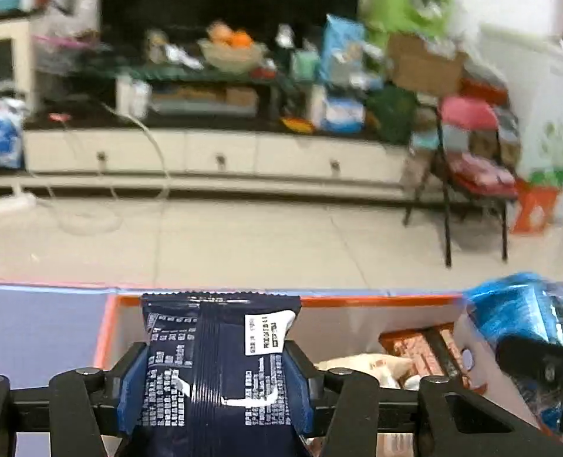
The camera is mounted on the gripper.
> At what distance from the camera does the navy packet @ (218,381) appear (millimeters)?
Its depth is about 134 mm.
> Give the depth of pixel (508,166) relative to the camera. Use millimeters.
Its depth is about 1673 mm.
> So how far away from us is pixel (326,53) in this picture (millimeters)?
About 1492 mm from the camera.
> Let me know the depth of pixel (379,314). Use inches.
Roughly 13.4 in.
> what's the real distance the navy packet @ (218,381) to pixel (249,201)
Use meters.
Straight line: 1.480 m.
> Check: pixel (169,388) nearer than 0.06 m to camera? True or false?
false
